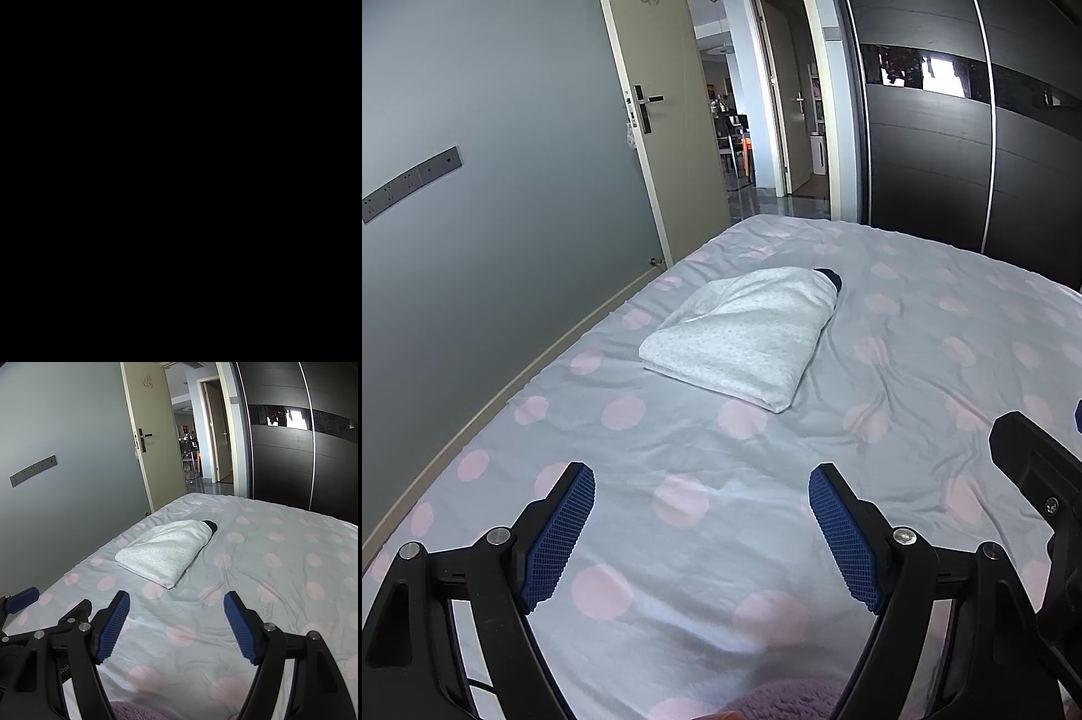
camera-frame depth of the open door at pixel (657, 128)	134.2cm
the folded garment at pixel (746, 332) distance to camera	52.2cm
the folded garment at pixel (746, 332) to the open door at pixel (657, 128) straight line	139.3cm
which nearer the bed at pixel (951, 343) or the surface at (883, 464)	the surface at (883, 464)
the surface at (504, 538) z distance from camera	6.6cm
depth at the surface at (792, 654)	23.0cm
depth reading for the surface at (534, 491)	40.2cm
